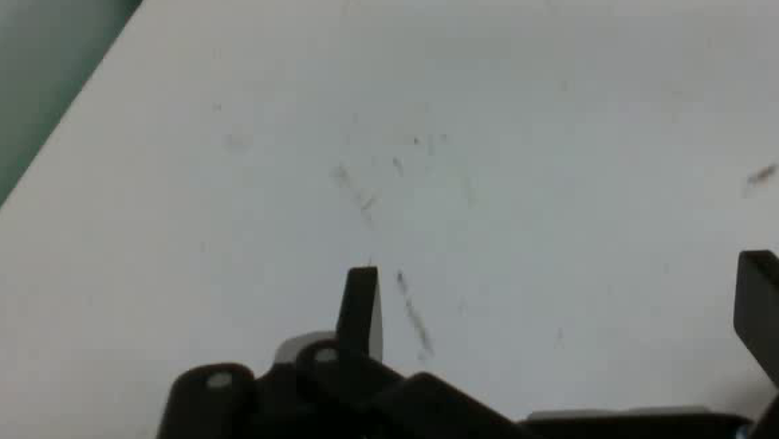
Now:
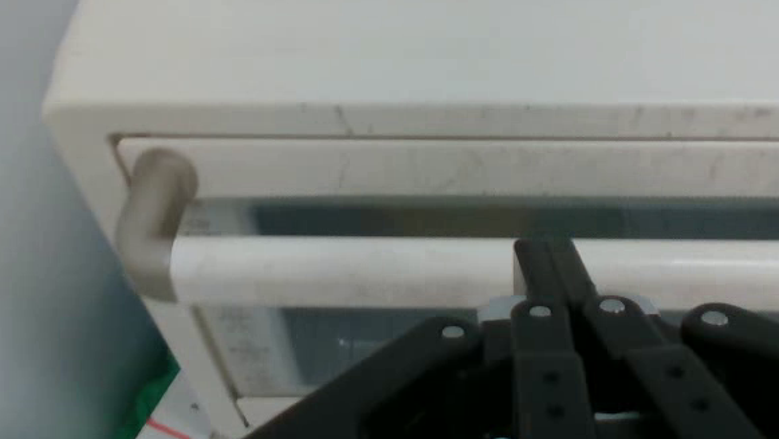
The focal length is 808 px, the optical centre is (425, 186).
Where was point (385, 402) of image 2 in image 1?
moved
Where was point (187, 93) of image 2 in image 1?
out of view
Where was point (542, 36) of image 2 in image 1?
out of view
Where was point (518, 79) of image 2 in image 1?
out of view
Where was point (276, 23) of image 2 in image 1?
out of view
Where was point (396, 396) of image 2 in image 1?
moved
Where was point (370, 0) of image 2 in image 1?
out of view
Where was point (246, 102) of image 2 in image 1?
out of view
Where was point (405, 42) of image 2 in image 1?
out of view
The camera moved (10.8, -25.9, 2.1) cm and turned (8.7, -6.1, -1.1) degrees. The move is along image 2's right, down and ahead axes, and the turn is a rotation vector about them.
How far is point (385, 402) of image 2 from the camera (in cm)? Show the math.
Match in image 1: it moved, so can't triangulate
Depth ≈ 12.1 cm
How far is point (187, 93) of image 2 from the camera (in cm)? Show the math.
Match in image 1: out of view, so can't triangulate
Depth ≈ 26.5 cm
